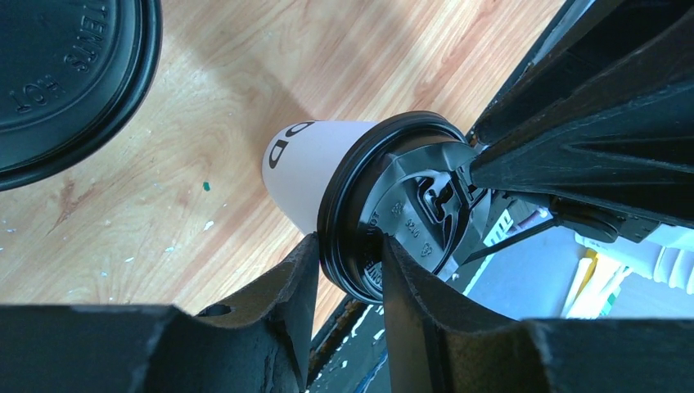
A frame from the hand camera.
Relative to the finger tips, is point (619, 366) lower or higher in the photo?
lower
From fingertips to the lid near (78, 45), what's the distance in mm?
107 mm
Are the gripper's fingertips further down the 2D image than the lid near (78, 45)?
yes
